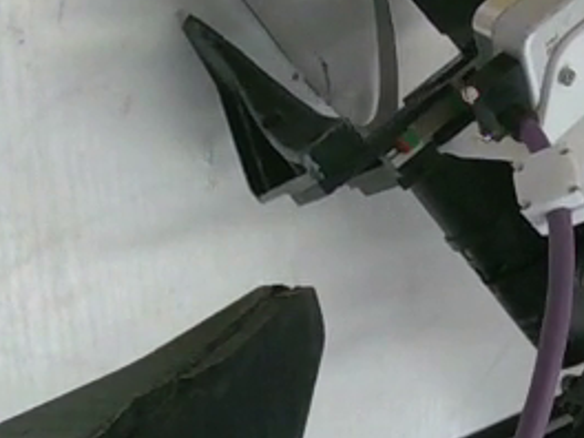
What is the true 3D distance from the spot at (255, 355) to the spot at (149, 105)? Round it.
about 12 in
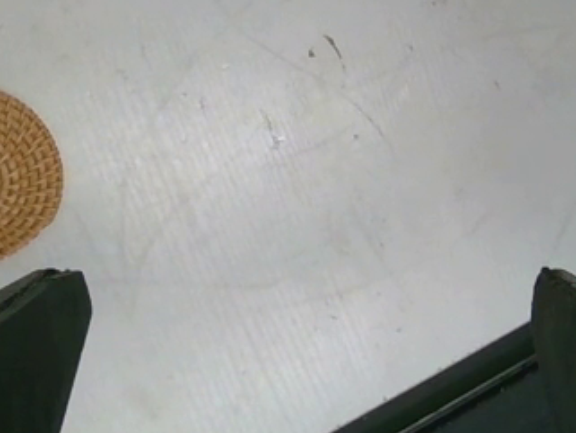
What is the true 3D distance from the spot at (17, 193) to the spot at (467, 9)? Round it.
about 13 in
